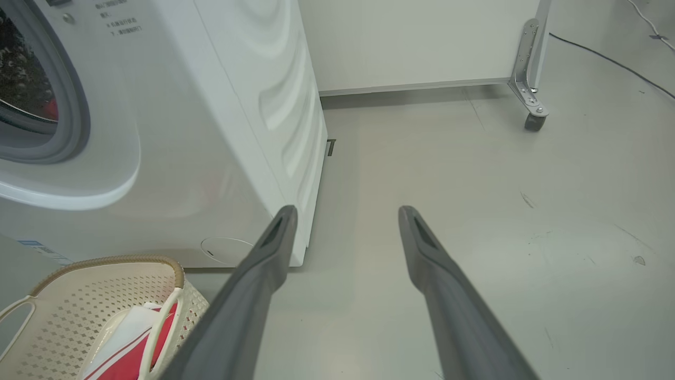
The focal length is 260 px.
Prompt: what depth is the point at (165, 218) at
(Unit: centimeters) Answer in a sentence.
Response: I'd say 40.6 centimetres.

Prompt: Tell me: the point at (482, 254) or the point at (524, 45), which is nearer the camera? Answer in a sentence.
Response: The point at (482, 254) is the nearer one.

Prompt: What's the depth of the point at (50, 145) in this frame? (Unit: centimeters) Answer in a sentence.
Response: It's about 33.0 centimetres away.

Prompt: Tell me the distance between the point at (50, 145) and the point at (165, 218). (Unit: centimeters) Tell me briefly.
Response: Roughly 17.1 centimetres.

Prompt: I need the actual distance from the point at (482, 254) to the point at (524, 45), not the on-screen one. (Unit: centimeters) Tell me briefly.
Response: Somewhere around 68.3 centimetres.

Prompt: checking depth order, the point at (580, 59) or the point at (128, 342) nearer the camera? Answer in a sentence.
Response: The point at (128, 342) is closer to the camera.

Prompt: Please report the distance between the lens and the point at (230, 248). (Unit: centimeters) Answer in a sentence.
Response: The point at (230, 248) sits about 46.6 centimetres away.

